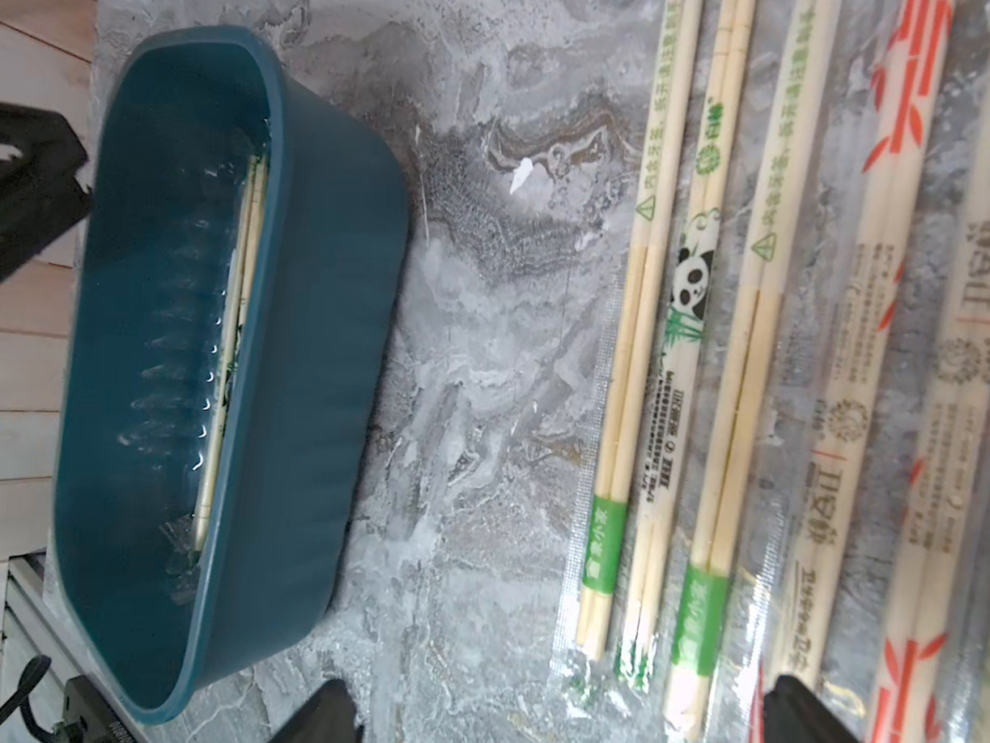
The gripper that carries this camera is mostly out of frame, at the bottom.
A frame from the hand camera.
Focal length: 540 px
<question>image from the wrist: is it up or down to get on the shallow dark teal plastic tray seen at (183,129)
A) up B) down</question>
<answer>A)</answer>
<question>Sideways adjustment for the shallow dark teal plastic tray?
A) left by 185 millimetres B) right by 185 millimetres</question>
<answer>A)</answer>
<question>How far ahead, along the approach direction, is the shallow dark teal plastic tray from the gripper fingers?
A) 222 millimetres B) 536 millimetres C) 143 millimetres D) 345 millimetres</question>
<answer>A)</answer>
